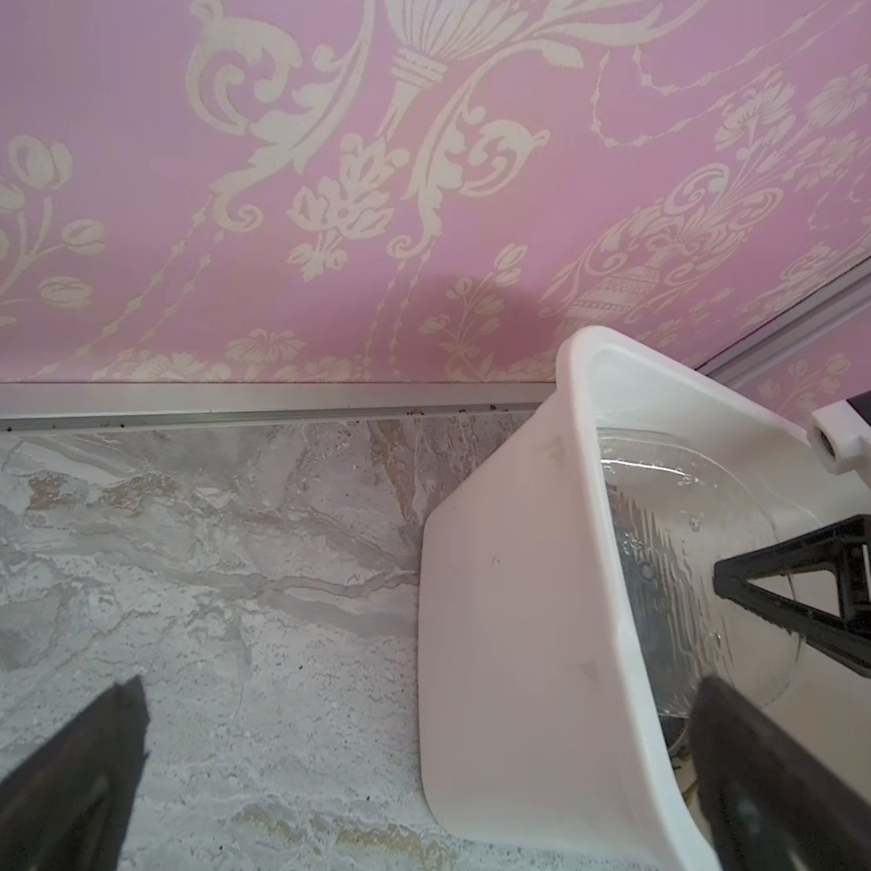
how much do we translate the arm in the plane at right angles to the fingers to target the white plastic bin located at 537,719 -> right by 0.050 m, down by 0.133 m
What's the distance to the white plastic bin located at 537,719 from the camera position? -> 0.235 m
